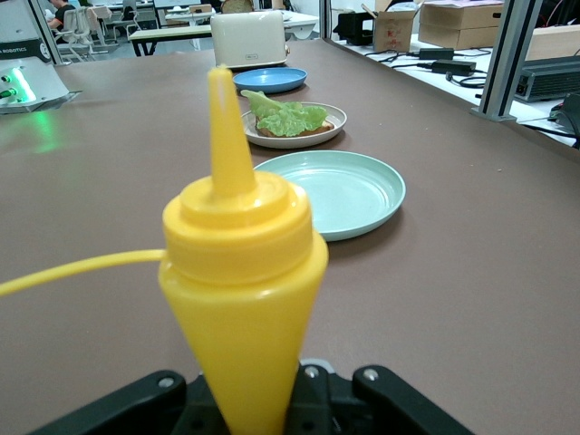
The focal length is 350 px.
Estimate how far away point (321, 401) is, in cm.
10.2
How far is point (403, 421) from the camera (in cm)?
9.2
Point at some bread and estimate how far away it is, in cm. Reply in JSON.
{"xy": [327, 126], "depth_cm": 60.3}
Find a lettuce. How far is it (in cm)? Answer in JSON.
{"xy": [288, 120], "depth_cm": 58.5}
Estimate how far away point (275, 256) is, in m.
0.072
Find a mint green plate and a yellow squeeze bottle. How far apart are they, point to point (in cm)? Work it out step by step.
Mint green plate: pixel (355, 190), depth ≈ 43.9 cm
Yellow squeeze bottle: pixel (242, 269), depth ≈ 7.0 cm
Difference across the image ≈ 10.0 cm
Depth difference = 43.9 - 7.0 = 36.9 cm
Straight-line distance = √(difference across the image² + depth difference²) = √(10.0² + 36.9²) = 38.2 cm
